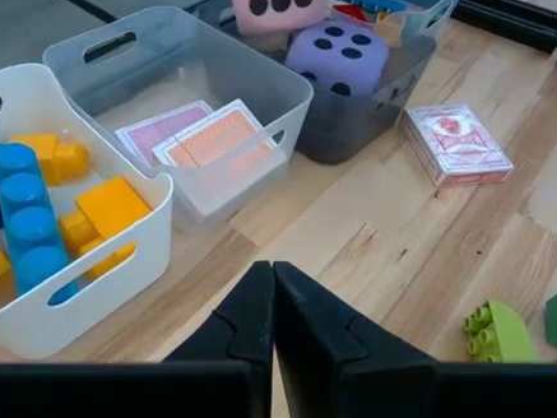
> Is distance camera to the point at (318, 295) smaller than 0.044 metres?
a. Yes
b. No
b
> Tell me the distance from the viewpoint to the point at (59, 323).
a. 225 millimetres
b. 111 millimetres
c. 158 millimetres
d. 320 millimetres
a
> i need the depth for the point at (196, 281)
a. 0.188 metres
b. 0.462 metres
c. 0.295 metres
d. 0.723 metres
c
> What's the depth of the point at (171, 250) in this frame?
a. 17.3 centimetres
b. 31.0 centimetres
b
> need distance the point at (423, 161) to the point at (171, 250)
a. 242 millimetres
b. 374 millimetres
a
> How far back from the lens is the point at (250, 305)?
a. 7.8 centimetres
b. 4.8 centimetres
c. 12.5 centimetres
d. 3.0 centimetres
a
